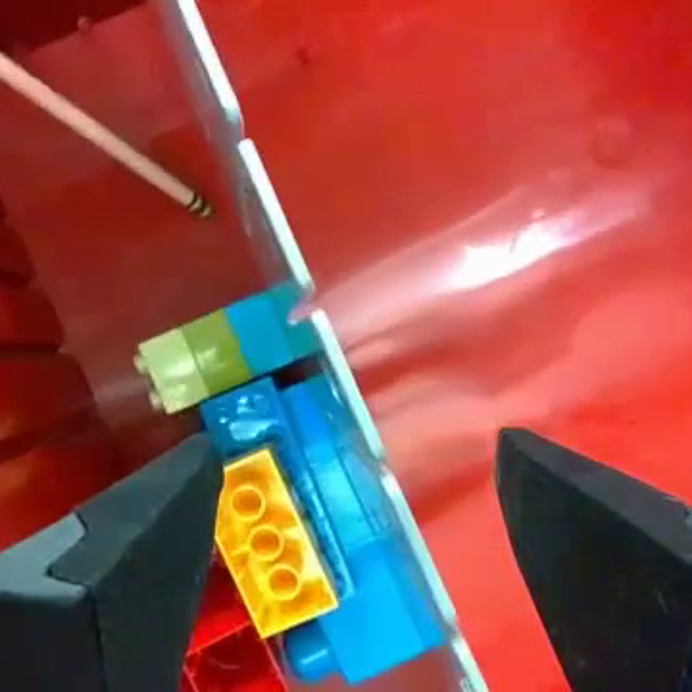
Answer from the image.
Input: The yellow block: offset from the fingertips, in the hand frame? I need it in mm.
Output: The TCP reaches the yellow block after a tool-frame translation of 24 mm left, 79 mm down and 80 mm forward.
